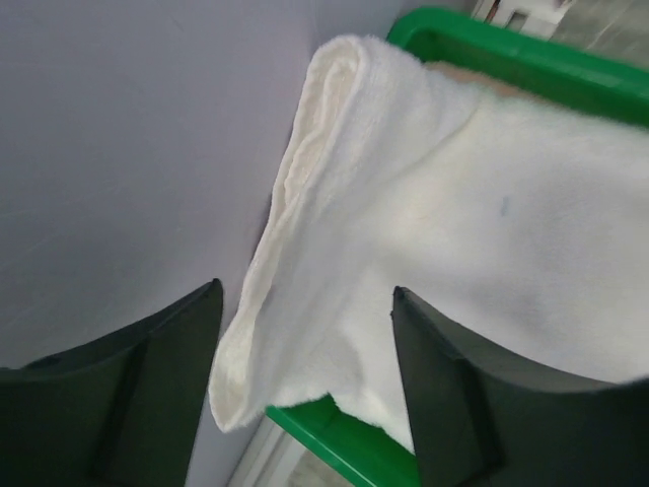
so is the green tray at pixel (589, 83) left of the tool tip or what nope
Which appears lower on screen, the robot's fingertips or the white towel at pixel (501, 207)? In the photo, the robot's fingertips appear lower than the white towel at pixel (501, 207).
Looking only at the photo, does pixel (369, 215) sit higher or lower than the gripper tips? Pixel (369, 215) is higher in the photo.
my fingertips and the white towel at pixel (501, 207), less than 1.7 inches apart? nope
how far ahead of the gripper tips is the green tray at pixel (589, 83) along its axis About 8.3 centimetres along the axis.
